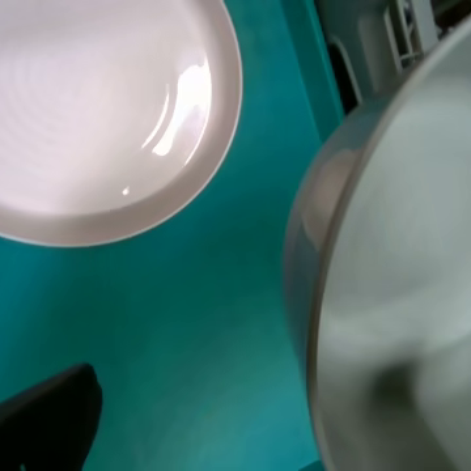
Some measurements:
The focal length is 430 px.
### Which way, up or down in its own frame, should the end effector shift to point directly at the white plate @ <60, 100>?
You'd move up.

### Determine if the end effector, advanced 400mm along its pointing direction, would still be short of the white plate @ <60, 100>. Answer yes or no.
No

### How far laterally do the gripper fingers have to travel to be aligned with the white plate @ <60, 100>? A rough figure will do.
Estimate: 13cm left.

